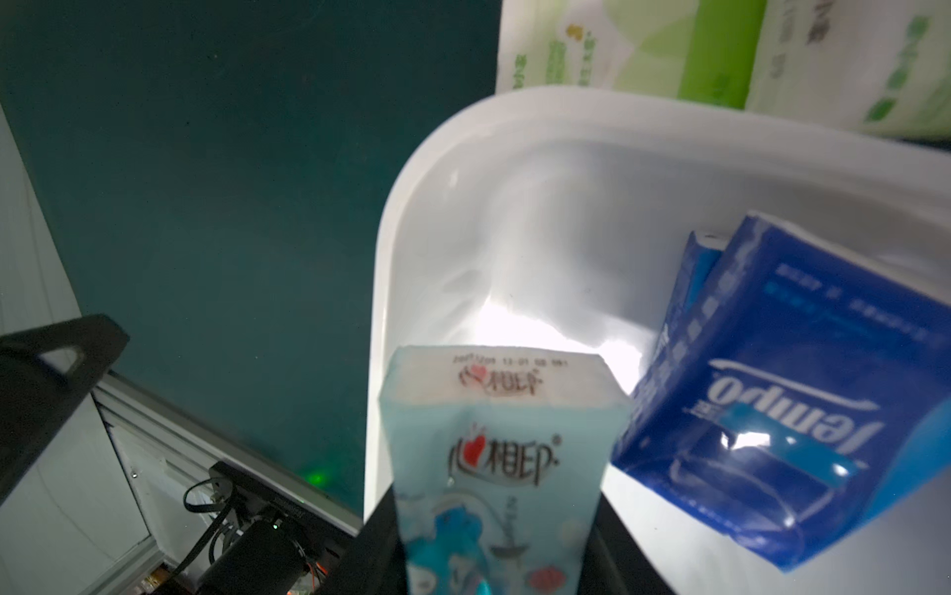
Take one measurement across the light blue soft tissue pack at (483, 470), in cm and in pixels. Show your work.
Actual size ≈ 3.7 cm
Opposite edges: (393, 470), (604, 470)
Apparent size = 604 - 393 = 211 px
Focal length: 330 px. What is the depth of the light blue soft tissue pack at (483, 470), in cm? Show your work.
Distance from the camera = focal length × actual size / apparent size = 330 × 3.7 / 211 = 5.8 cm
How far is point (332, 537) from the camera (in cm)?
27.9
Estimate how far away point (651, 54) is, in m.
0.09
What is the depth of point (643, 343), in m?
0.15
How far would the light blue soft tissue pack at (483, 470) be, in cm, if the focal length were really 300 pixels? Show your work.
Distance from the camera = focal length × actual size / apparent size = 300 × 3.7 / 211 = 5.3 cm
